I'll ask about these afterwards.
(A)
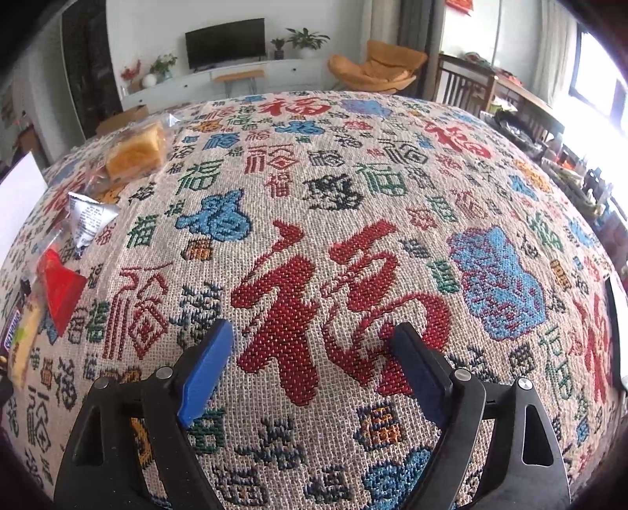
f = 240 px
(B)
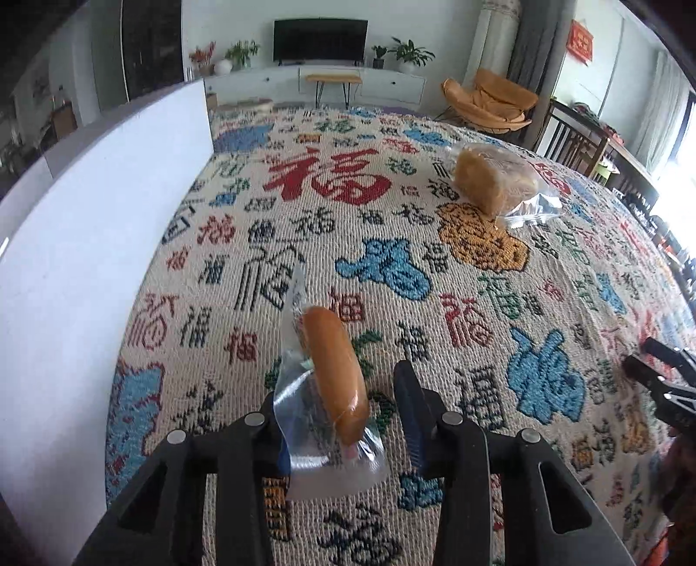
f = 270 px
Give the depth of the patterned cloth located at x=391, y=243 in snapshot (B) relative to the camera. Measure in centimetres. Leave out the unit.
19.3

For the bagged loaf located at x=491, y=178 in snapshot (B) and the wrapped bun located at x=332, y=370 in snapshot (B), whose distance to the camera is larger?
bagged loaf

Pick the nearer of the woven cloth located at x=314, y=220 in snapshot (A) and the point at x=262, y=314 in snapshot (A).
point at x=262, y=314 in snapshot (A)

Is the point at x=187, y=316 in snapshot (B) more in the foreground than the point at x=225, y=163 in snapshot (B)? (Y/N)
Y

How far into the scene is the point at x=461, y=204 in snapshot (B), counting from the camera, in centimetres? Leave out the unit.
23.8

